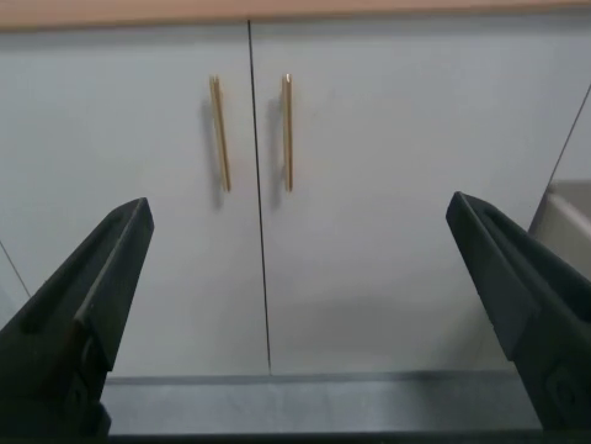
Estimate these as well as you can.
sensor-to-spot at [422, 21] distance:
430mm
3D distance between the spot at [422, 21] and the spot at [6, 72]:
460mm
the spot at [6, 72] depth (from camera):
433mm
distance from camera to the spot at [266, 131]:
493mm
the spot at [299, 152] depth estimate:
514mm
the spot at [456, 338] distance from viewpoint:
760mm
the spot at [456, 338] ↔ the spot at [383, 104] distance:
491mm
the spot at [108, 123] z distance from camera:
474mm
